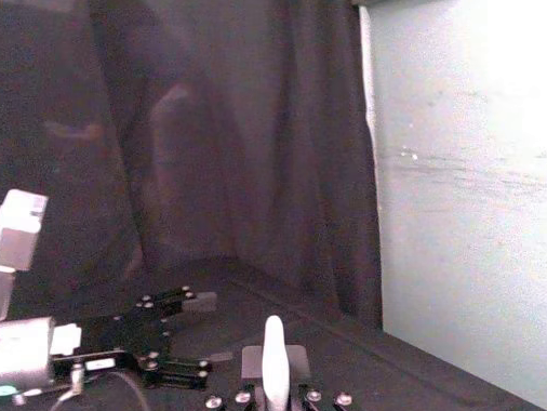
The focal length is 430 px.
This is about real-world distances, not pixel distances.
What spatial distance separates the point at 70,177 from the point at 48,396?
0.390 m

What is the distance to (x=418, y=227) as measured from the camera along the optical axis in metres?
0.868

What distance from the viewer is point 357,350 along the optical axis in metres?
0.533

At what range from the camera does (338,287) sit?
96.6cm

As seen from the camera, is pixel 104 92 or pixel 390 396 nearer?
pixel 390 396

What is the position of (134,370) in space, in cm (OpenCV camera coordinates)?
(-12.1, 14.3, 36.3)

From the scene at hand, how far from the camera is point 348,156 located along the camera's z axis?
0.889 metres

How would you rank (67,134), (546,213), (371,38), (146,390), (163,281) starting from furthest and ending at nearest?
(371,38) → (163,281) → (67,134) → (546,213) → (146,390)

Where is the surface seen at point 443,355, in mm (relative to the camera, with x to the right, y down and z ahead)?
(344, 304, 887)

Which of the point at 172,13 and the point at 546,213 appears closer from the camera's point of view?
the point at 546,213

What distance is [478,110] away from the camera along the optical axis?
0.722m

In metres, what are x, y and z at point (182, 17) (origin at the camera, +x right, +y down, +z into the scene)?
(-0.168, -0.345, 0.765)

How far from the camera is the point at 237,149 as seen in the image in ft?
2.848

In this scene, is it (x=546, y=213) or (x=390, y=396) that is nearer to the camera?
(x=390, y=396)

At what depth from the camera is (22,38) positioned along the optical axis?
661 millimetres

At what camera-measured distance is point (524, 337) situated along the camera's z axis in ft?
2.440

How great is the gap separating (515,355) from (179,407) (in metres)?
0.605

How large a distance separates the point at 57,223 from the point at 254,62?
482 mm

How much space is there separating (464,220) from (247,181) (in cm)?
41.8

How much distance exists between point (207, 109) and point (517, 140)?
53.7cm

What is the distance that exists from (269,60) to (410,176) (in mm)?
361

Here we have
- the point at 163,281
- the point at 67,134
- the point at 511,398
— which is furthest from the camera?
the point at 163,281

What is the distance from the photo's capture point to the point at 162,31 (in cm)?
75.8
